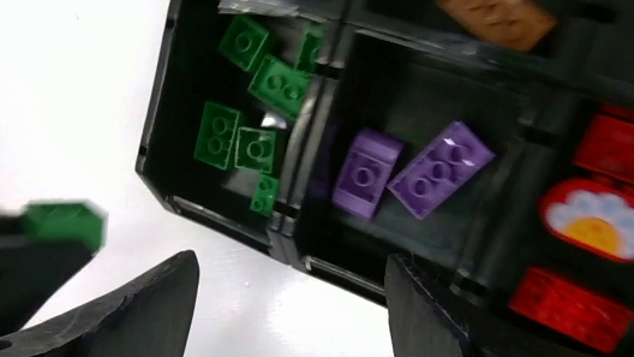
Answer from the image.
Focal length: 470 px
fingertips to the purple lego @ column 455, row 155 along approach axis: 14 centimetres
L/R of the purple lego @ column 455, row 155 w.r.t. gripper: right
